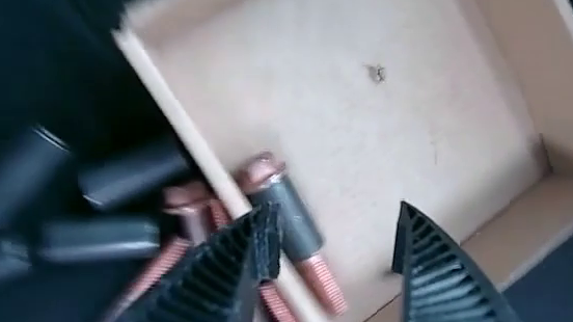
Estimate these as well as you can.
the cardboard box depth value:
24.3 centimeters.
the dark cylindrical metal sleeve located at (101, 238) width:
1.6 centimeters.
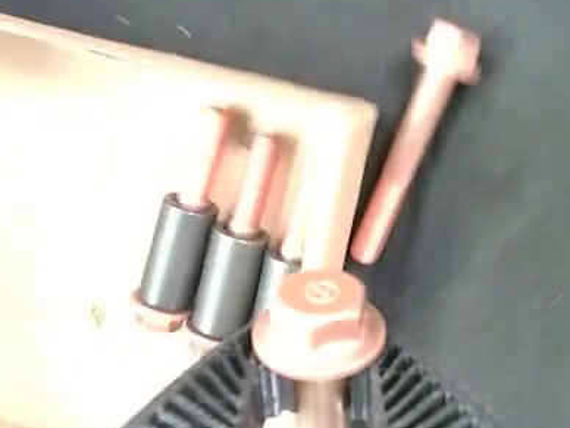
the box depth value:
21.5 centimeters.
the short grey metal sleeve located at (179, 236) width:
1.6 centimeters.
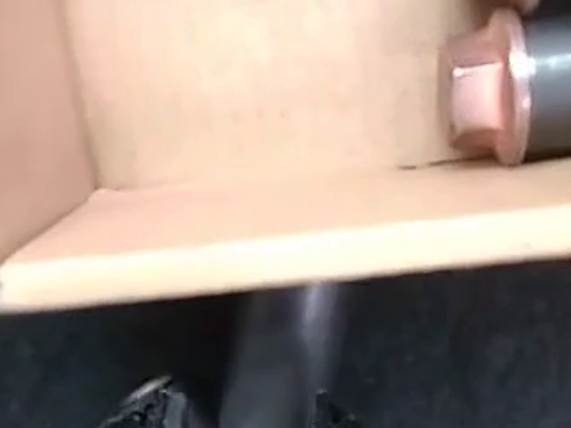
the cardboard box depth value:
14.3 centimeters.
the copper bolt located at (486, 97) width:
1.3 centimeters.
